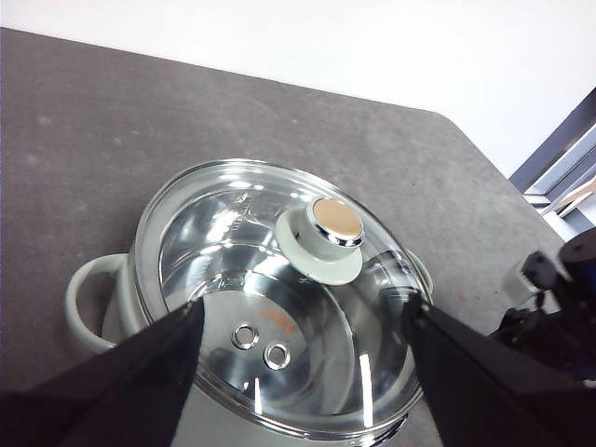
**How far apart sideways are the gripper tips and the knob, and in what direction?**
17 mm right

**What's the lateral misalignment of the lid relative to the jaws?**
34 mm left

**How far ahead of the fingertips, along the gripper's axis, is the lid?**
248 mm

**Along the approach axis only, how far from the fingertips to the knob?**
144 mm

